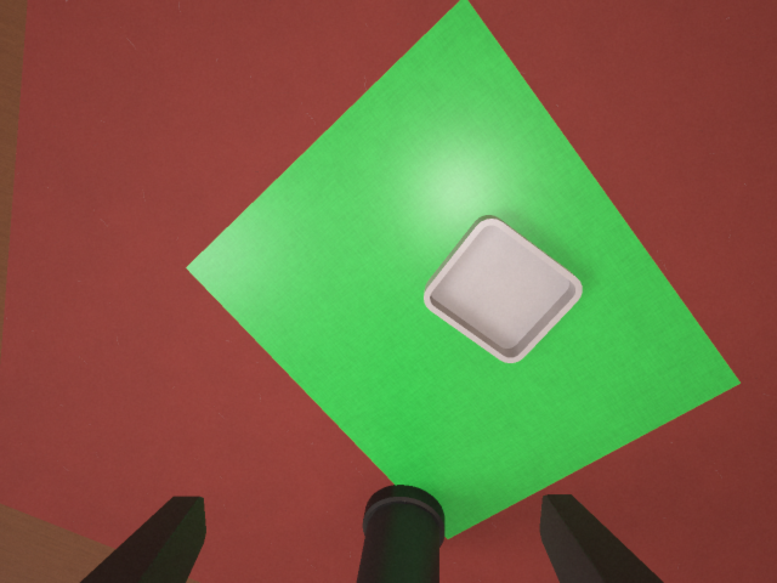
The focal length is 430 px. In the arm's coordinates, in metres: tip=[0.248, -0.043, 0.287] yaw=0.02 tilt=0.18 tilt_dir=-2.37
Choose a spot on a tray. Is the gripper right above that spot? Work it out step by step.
Tray: at (500, 289)
Where the gripper would land: (422, 245)
Error right in the picture ≈ 0.072 m
Error up in the picture ≈ -0.035 m
Picture right, in the arm's axes = (cos(yaw), sin(yaw)) = (cos(0.02), sin(0.02)) = (1.000, 0.020)
Picture up, in the arm's axes = (-sin(yaw), cos(yaw)) = (-0.020, 1.000)
Move = error right × picture right + error up × picture up = 0.072 × (1.000, 0.020) + (-0.035) × (-0.020, 1.000) = (0.073, -0.034) m
New position = tip + move = (0.248, -0.043) + (0.073, -0.034) = (0.321, -0.077) m
Distance to move = √(0.073² + (-0.034)²) = 0.081 m
Lined up (within 0.02 m)? 0.081 ≥ 0.02, so no
